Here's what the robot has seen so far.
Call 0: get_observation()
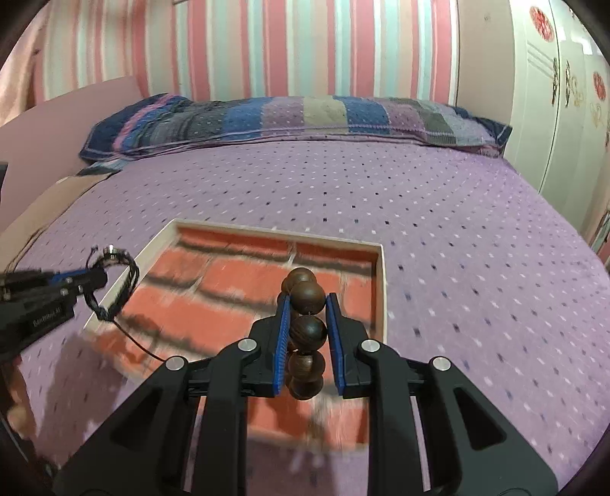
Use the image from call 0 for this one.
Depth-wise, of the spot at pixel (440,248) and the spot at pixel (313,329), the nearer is the spot at pixel (313,329).
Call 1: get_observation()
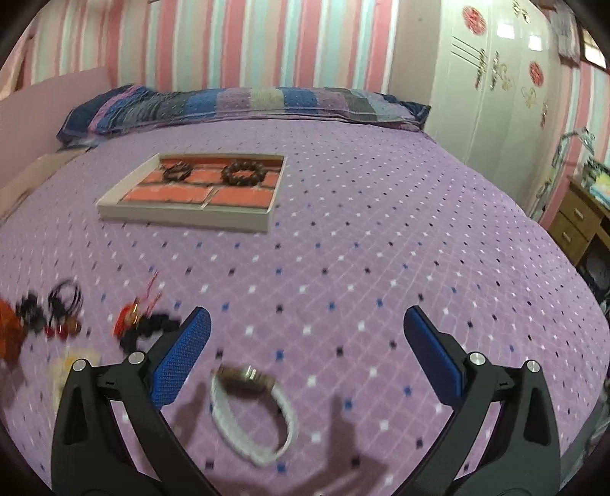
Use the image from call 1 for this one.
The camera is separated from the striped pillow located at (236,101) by 95.0 cm.
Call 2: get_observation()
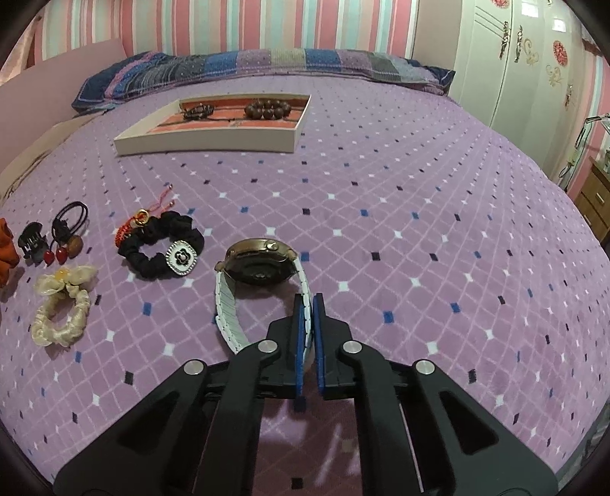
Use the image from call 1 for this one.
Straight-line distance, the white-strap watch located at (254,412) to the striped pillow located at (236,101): 117.4 cm.
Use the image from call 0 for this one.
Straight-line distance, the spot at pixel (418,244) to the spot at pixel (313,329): 30.0 cm.
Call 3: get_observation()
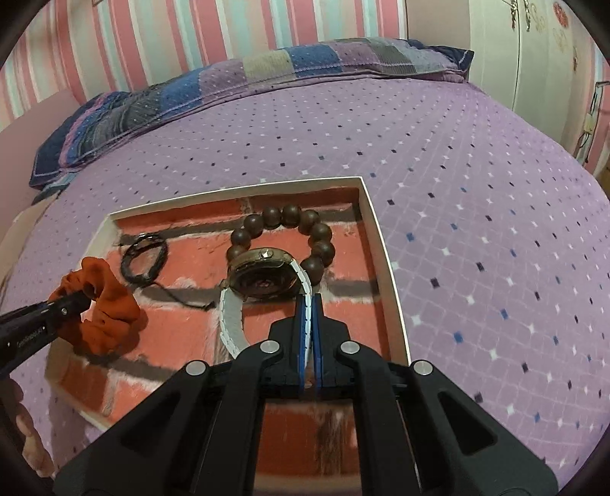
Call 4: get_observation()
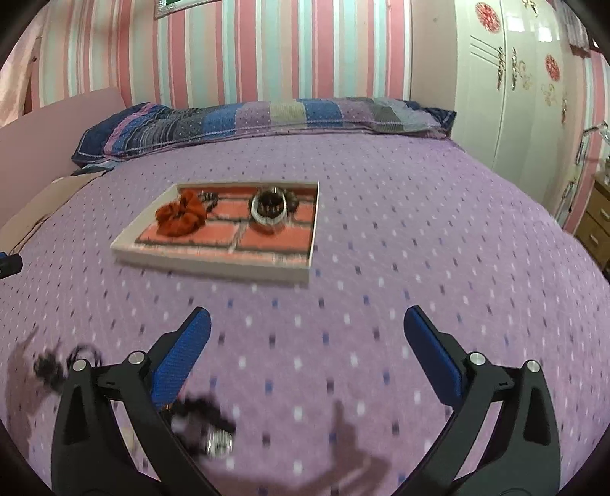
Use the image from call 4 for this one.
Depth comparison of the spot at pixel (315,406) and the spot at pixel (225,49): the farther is the spot at pixel (225,49).
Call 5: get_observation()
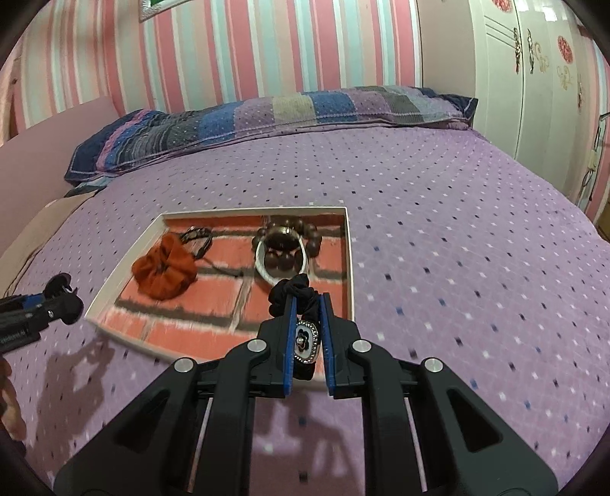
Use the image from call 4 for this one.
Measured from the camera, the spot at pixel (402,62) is 124.8 cm away.
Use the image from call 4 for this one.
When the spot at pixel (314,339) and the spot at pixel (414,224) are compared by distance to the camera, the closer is the spot at pixel (314,339).
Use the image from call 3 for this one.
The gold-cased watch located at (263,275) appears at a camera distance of 13.1 cm.
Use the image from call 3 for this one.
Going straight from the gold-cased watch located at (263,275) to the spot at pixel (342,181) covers 13.4 cm.
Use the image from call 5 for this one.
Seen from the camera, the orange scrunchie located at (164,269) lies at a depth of 27.0 cm.
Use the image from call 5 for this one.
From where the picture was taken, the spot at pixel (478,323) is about 19.4 cm away.
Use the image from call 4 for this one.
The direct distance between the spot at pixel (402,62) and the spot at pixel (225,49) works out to 128.1 cm.
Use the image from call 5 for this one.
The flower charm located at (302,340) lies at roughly 10.5 cm from the camera.
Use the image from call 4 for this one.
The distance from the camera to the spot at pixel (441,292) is 26.2 cm.
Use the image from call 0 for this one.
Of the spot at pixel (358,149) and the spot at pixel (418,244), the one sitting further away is the spot at pixel (358,149).
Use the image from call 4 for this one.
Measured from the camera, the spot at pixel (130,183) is 62.4 cm away.
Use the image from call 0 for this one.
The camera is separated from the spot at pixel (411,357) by 20.6 cm.
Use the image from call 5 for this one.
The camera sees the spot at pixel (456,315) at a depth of 20.8 cm.
